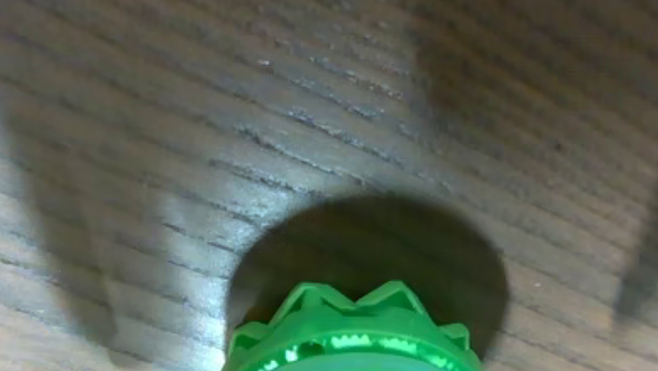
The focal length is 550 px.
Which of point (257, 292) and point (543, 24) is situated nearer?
point (543, 24)

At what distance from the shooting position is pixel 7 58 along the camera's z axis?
80mm

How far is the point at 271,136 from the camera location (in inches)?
3.38

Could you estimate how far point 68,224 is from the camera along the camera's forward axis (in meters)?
0.092

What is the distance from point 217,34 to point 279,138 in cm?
1.7

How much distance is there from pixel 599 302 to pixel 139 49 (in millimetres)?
91

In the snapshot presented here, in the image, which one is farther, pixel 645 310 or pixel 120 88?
pixel 645 310

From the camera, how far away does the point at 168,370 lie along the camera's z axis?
0.353ft

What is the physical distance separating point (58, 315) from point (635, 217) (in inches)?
4.14

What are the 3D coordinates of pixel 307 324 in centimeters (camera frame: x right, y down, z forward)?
(-0.4, 2.2, 8.7)

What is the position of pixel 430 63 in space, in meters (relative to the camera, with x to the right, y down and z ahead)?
(0.015, -0.018, 0.081)

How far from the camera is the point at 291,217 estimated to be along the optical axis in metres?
0.092

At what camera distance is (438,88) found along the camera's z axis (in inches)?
3.26

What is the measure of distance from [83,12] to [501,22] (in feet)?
0.188

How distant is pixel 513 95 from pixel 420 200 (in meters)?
0.022

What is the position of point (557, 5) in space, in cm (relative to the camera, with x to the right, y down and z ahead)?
(3.2, -2.5, 7.8)

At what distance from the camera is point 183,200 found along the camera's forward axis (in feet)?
0.297

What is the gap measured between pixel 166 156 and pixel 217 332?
0.120 feet

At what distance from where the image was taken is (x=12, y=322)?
0.333 ft

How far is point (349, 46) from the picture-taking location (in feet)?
0.262
